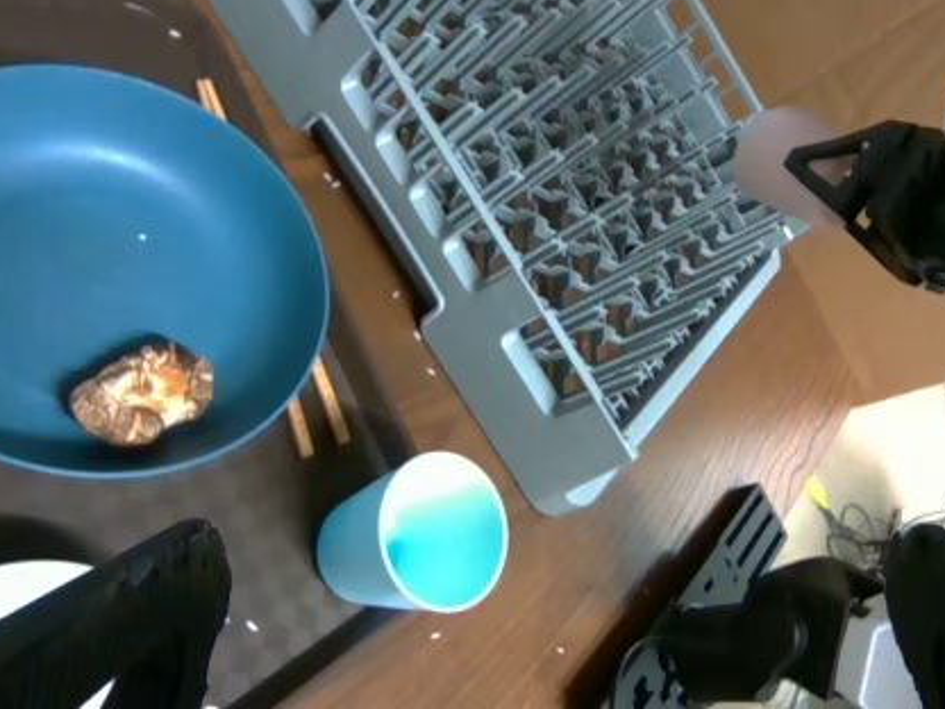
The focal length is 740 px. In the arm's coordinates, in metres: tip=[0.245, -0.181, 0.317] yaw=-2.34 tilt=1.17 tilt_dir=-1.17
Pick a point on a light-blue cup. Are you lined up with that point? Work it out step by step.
Light-blue cup: at (414, 537)
Going straight down, the gripper lands at: (19, 687)
Gap right in the picture ≈ 0.158 m
Gap up in the picture ≈ 0.082 m
Picture right, in the arm's axes = (cos(yaw), sin(yaw)) = (cos(-2.34), sin(-2.34)) = (-0.696, -0.718)
Picture up, in the arm's axes = (-sin(yaw), cos(yaw)) = (0.718, -0.696)
Move = gap right × picture right + gap up × picture up = 0.158 × (-0.696, -0.718) + 0.082 × (0.718, -0.696) = (-0.051, -0.171) m
Target = tip + move = (0.245, -0.181) + (-0.051, -0.171) = (0.194, -0.352) m
Distance to move = √((-0.051)² + (-0.171)²) = 0.178 m
Lined up (within 0.02 m)? 0.178 ≥ 0.02, so no
